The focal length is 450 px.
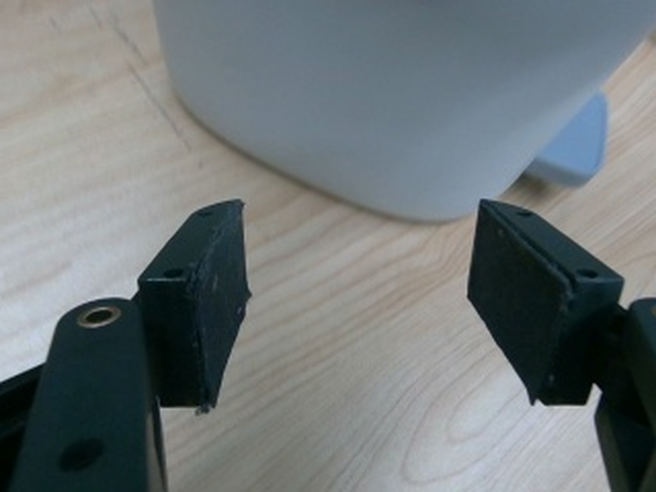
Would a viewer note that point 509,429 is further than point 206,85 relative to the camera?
No

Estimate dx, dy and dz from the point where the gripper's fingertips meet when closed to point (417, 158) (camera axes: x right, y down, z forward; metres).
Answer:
(0.023, -0.034, 0.054)

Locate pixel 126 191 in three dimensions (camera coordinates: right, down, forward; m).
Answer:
(-0.083, -0.022, 0.183)

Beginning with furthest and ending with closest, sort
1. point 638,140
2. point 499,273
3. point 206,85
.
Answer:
point 638,140 > point 206,85 > point 499,273

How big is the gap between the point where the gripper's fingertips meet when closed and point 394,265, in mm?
81

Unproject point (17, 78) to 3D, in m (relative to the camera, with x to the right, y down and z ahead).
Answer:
(-0.142, -0.076, 0.203)

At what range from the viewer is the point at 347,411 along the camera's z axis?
0.513 feet

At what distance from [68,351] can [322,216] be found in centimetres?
13.9

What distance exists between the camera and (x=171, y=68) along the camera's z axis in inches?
7.76

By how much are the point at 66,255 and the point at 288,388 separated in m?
0.096

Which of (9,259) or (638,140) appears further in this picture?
(638,140)

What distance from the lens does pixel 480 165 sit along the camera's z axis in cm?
16.9

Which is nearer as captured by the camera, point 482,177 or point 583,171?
point 482,177

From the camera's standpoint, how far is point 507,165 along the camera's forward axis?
175 millimetres

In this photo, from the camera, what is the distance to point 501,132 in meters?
0.153

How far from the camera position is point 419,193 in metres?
0.184

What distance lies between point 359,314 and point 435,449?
55 mm

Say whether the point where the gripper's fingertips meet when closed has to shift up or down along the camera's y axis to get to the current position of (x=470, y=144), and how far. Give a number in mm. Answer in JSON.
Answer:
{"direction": "up", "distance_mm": 38}

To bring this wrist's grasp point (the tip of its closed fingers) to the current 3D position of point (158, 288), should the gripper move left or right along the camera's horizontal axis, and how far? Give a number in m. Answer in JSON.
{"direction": "left", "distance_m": 0.039}

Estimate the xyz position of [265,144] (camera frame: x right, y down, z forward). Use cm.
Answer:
(-2.7, -4.3, 19.0)

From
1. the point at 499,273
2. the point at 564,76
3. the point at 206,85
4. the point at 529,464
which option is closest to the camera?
the point at 499,273

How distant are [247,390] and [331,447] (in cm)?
3.4

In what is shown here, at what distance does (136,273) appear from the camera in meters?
0.167

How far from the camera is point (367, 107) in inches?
6.01

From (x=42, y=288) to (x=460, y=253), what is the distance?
0.167 m

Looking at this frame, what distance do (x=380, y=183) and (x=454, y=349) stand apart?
0.073 m

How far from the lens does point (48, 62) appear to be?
211 millimetres
